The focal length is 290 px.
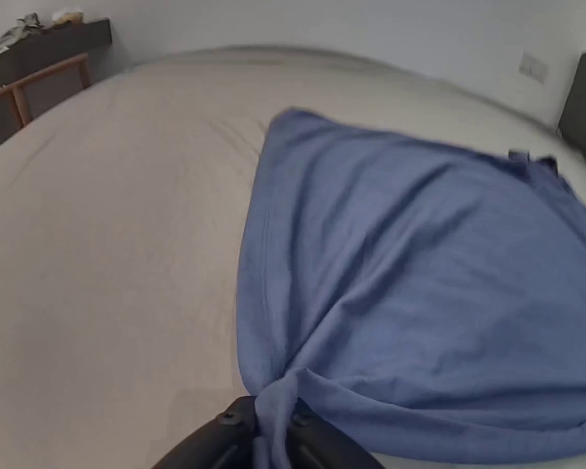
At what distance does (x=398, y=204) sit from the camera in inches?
11.81

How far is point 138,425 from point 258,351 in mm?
89

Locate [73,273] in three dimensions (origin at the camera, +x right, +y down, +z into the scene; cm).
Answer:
(-19.3, 2.9, 20.8)

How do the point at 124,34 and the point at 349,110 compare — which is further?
the point at 124,34

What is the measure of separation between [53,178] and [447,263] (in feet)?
1.615

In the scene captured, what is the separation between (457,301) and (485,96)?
142.0 centimetres

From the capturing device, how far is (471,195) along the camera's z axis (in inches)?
13.41

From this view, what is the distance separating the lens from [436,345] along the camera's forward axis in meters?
0.173

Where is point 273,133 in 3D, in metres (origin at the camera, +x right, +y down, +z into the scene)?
(-0.027, -0.150, 0.420)

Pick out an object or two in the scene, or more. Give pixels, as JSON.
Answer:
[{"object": "dark shelf", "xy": [20, 67]}]

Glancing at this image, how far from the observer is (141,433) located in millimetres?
128

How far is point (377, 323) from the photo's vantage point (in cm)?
18.8

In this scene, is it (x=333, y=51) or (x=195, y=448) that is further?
(x=333, y=51)

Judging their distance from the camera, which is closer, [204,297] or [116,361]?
[116,361]

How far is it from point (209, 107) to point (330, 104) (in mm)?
237

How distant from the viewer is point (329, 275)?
0.712 feet

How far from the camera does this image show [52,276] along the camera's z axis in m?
0.202

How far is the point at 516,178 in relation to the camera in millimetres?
427
